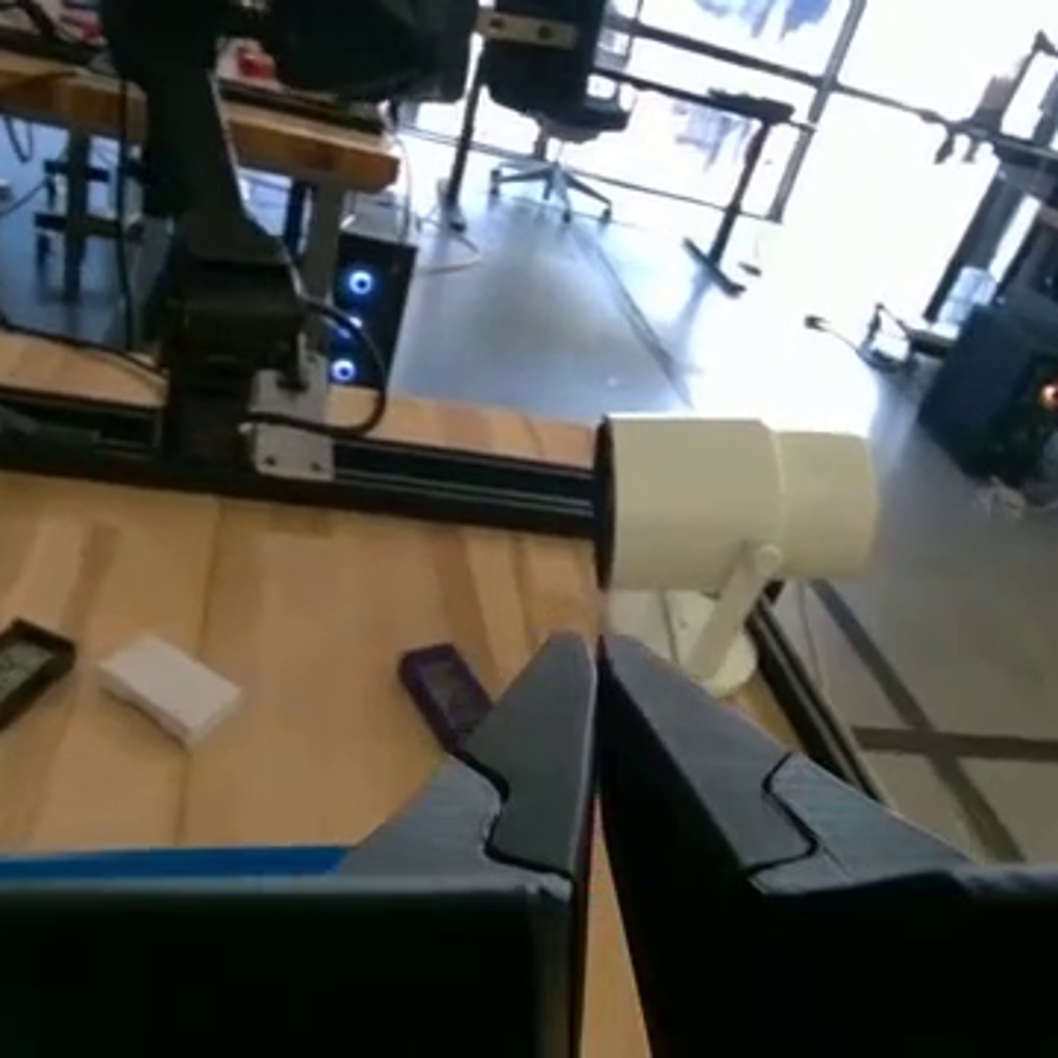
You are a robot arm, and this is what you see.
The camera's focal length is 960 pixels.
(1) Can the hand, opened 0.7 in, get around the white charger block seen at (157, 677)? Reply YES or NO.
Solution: NO
